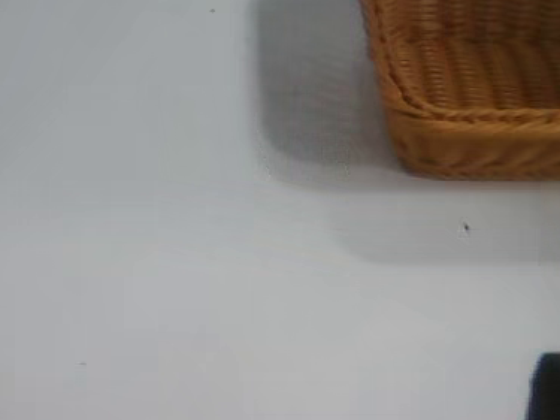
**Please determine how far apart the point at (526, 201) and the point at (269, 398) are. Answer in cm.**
18.5 cm

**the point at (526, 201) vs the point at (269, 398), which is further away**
the point at (526, 201)

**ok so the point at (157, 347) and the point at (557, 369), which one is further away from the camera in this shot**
the point at (157, 347)

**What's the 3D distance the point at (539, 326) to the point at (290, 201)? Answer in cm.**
14.4 cm

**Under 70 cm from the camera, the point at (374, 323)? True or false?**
true

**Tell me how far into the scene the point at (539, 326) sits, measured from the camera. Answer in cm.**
38.4 cm

